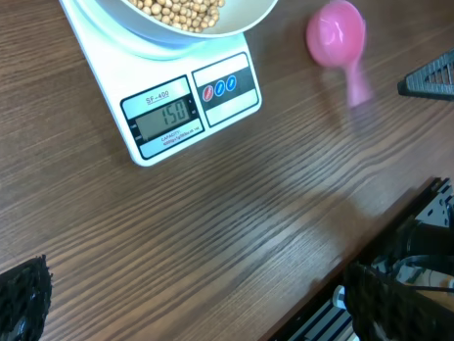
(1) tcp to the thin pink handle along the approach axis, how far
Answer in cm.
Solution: 36.5
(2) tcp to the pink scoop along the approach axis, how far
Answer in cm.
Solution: 33.4
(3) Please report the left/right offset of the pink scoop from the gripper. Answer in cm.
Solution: right 15.4
